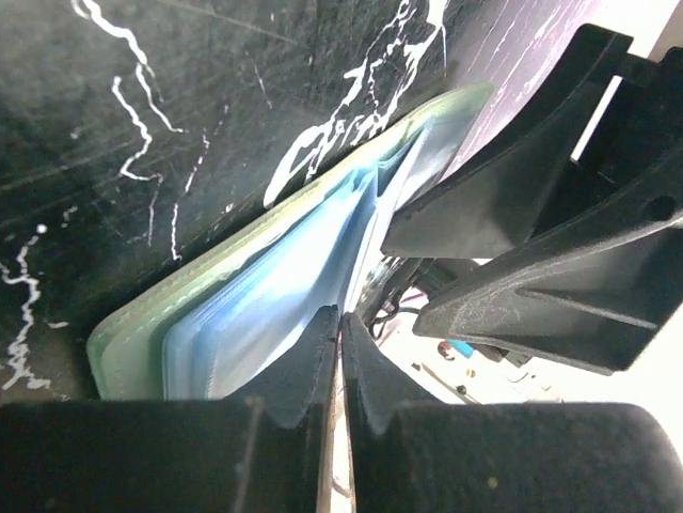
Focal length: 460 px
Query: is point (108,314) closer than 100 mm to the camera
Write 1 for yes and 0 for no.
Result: 1
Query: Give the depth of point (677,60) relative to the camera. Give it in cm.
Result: 15.8 cm.
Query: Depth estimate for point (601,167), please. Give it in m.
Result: 0.184 m.
